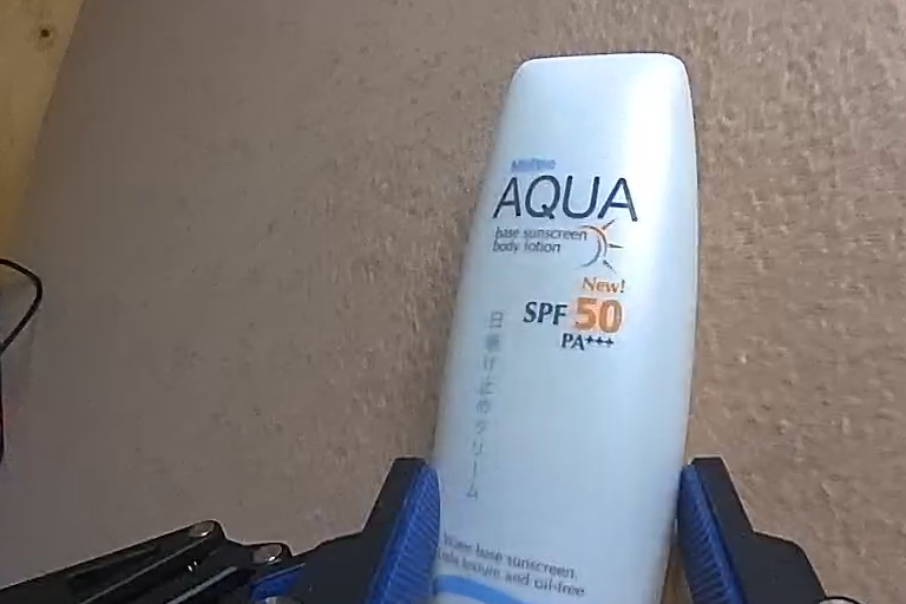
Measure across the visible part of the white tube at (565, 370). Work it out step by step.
Physical size: about 4.2 cm
Endpoints: (448, 359), (689, 383)
Apparent size = sqrt((689 - 448)^2 + (383 - 359)^2) = 242 px
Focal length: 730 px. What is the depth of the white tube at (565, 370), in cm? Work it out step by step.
Distance from the camera = focal length * physical size / apparent size = 730 * 4.2 / 242 = 12.7 cm
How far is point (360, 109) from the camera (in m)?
0.210
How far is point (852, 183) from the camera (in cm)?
12.8
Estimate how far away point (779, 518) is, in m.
0.123
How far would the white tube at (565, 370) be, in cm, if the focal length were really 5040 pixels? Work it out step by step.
Distance from the camera = focal length * physical size / apparent size = 5040 * 4.2 / 242 = 87.5 cm
